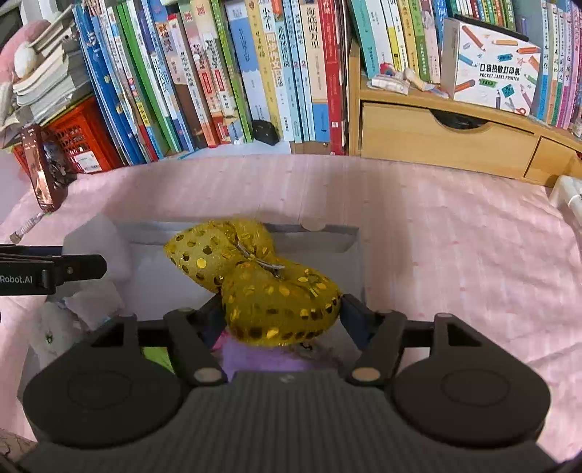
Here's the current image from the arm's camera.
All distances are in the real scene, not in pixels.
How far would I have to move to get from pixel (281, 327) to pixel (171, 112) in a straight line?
I get 0.357 meters.
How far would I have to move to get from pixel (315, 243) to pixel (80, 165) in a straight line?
I get 0.452 meters.
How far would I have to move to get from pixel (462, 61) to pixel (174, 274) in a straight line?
I get 0.363 meters.
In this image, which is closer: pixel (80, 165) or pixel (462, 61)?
Pixel (462, 61), it seems.
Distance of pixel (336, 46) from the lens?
Around 0.226 meters.
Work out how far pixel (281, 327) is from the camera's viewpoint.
It's roughly 0.108 meters from the lens.
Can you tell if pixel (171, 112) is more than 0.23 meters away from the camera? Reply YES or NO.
YES
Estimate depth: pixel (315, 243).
It's about 0.221 meters away.
